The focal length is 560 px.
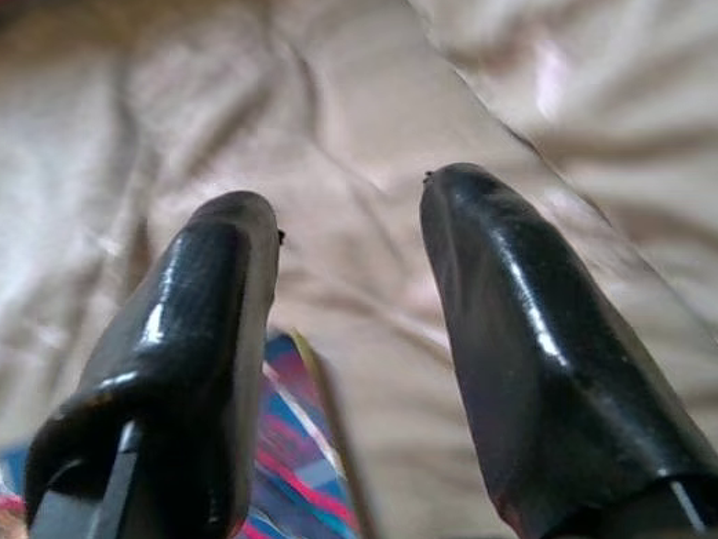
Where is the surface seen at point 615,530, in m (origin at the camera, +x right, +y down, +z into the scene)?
(0.031, 0.032, 0.067)

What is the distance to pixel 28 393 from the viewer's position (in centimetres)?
31.0

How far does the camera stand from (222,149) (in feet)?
1.266

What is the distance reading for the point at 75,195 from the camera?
0.397 metres

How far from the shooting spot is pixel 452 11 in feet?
1.042

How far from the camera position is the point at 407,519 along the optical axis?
8.87 inches

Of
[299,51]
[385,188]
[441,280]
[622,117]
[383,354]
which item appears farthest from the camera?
[299,51]

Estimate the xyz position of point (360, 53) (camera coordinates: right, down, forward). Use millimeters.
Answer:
(0, -158, 404)

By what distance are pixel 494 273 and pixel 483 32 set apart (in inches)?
10.55

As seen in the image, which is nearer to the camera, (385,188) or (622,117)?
(622,117)

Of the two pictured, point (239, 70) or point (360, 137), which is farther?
point (239, 70)

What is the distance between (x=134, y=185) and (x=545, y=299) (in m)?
0.377

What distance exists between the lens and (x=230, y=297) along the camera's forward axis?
6.5 cm

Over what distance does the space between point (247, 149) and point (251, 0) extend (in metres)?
0.185

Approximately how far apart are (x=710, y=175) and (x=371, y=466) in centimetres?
17.5

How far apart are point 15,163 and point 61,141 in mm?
42

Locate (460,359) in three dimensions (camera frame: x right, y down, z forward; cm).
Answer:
(1.6, 1.4, 8.6)

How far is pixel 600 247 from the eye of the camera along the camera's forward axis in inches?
9.95

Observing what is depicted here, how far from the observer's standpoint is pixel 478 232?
7.4 centimetres

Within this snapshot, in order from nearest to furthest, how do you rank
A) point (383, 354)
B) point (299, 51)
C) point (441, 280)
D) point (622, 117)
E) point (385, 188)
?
point (441, 280) < point (622, 117) < point (383, 354) < point (385, 188) < point (299, 51)

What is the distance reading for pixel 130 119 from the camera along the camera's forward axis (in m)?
0.435

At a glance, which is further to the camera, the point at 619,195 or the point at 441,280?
the point at 619,195

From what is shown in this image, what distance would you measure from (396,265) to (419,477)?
108mm
